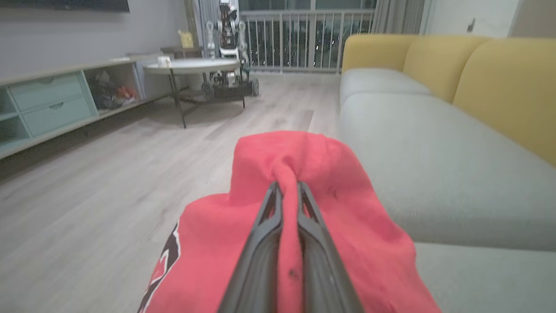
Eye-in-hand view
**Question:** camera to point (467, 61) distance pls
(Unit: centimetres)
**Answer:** Approximately 125.2 cm

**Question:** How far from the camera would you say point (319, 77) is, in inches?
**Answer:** Approximately 145.9 in

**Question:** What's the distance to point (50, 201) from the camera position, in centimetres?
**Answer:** Approximately 109.9 cm

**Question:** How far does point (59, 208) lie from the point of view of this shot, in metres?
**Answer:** Approximately 1.052 m

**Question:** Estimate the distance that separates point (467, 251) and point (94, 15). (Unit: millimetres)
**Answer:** Approximately 2806 mm

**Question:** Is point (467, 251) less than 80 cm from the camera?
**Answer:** Yep

